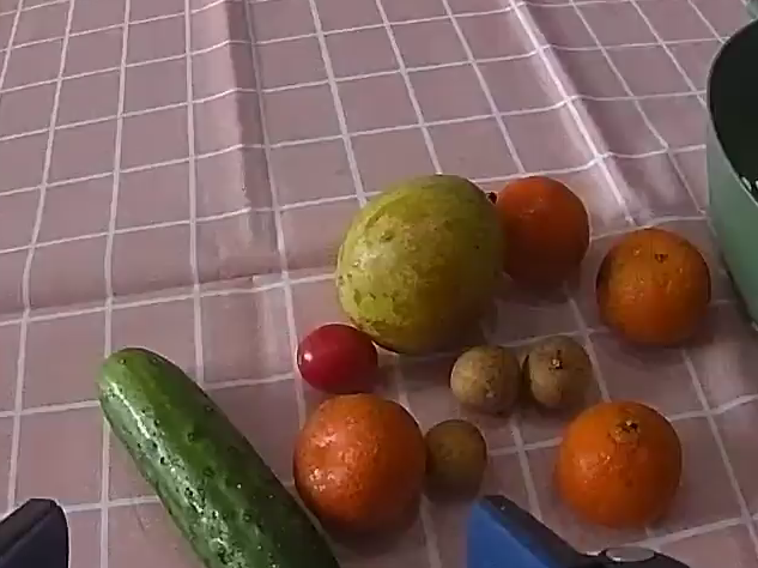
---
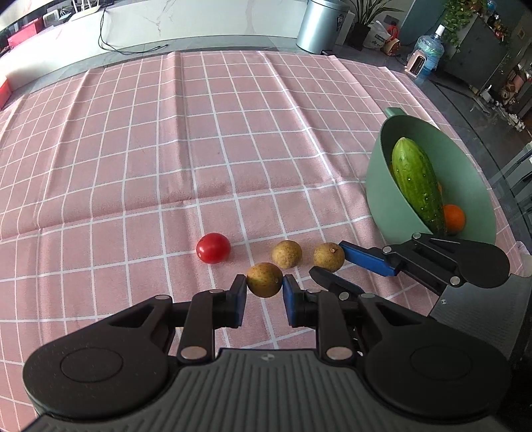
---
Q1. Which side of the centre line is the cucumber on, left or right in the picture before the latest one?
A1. left

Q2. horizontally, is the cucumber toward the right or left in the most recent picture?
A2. right

